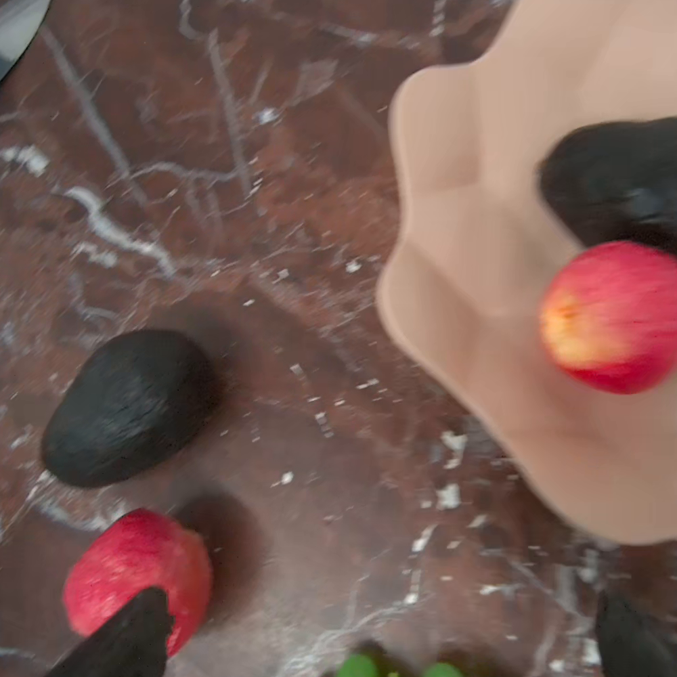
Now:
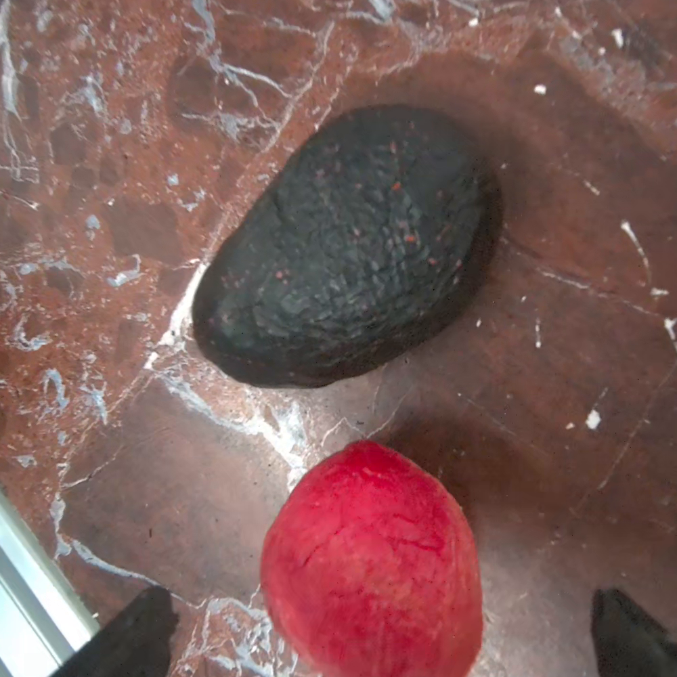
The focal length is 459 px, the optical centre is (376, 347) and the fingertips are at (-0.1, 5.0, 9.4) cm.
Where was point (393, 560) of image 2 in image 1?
[126, 562]
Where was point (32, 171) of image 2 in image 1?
out of view
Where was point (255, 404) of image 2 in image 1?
[97, 508]
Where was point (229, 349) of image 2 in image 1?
[53, 465]
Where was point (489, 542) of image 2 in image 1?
[233, 568]
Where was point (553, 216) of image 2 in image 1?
[258, 367]
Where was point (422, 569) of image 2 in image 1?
[144, 564]
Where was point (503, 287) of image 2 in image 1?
[235, 410]
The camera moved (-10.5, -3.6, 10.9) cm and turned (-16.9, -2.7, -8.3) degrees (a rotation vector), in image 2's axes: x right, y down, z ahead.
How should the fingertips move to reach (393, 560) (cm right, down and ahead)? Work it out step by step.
In image 1: (126, 562)
Lens distortion: small
With the camera's turn undone = (126, 562) rotated by (16.9, 2.7, 8.3) degrees = (154, 378)
Disparity in x = 154 − 393 = -239 px
Pixels from centre = 154 − 376 = -222 px
Depth = (focal length × move right − pixels from centre × move ahead) ÷ disparity = (459 × (-10.5) − (-222) × 10.9) ÷ (-239) = (-4819.5 − (-2419.8)) ÷ (-239) = -2399.7 ÷ (-239) = 10.0 cm
Right of the camera ≈ 0.4 cm
Down from the camera ≈ 4.4 cm
From the fingertips = (right, down, depth) − fingertips = (0.4, 4.4, 10.0) − (-0.1, 5.0, 9.4) = (0.5, -0.6, 0.6) cm
If I closed now, would that point be between the fingertips? maybe
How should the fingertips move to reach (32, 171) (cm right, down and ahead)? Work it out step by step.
In image 1: out of view, so can't triangulate
Depth by eye ≈ 18.7 cm
Right of the camera ≈ -14.0 cm
Down from the camera ≈ -6.7 cm
From the fingertips = (right, down, depth) − fingertips = (-14.0, -6.7, 18.7) − (-0.1, 5.0, 9.4) = (-13.9, -11.7, 9.3) cm
If I closed now, would that point be between the fingertips? no
